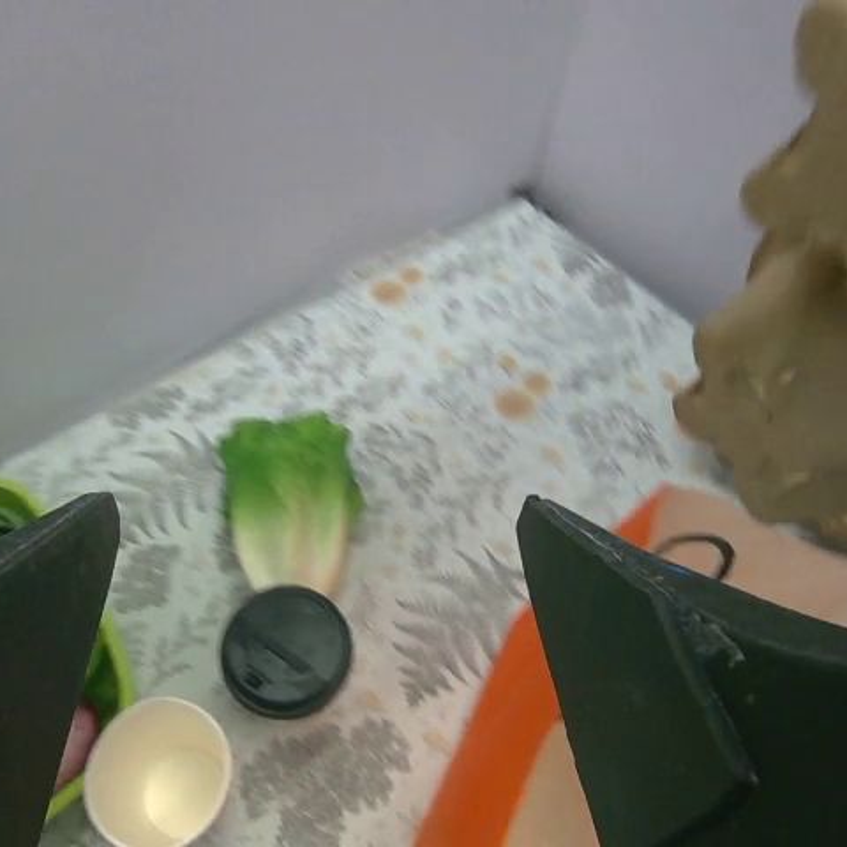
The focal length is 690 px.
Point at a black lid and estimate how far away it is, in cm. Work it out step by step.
Location: (286, 644)
Opposite edges: (256, 713), (316, 593)
Apparent size = sqrt((316 - 256)^2 + (713 - 593)^2) = 134 px
Real size ≈ 8.7 cm
Depth = focal length * real size / apparent size = 690 * 8.7 / 134 = 44.8 cm
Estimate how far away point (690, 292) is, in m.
0.808
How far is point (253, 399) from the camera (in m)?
0.718
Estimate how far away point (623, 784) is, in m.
0.100
